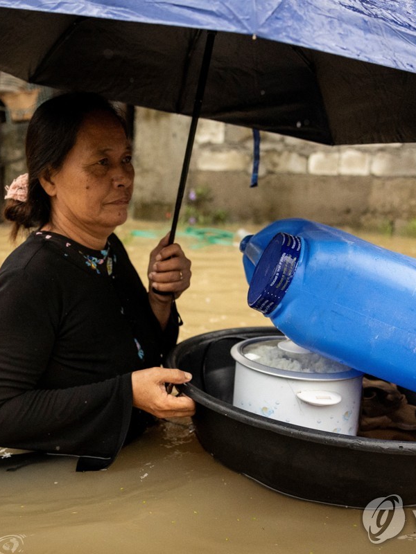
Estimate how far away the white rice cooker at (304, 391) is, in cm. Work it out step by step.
Endpoints: (230, 355), (362, 389)
Real span ~ 38.2 cm
Span in the image = sqrt((362 - 230)**2 + (389 - 355)**2) = 136 px
Focal length ~ 640 px
Depth = focal length * real span / span in the image = 640 * 38.2 / 136 = 179.8 cm
